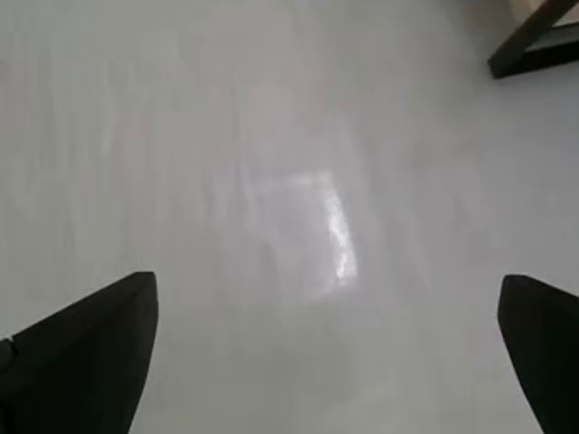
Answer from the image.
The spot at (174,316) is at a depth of 24.9 cm.
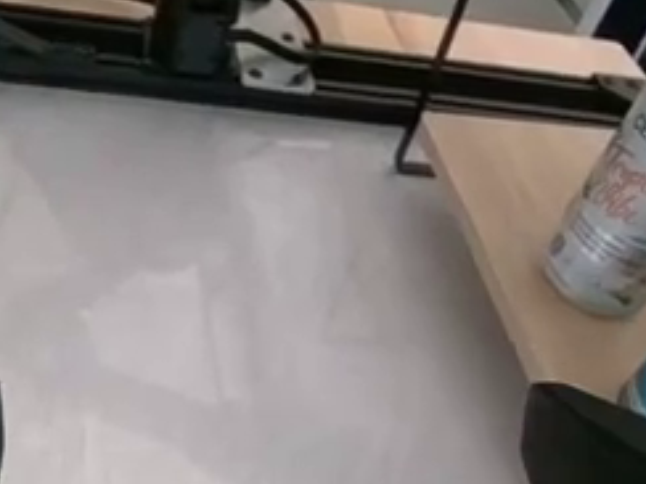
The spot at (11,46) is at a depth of 52.5 cm.
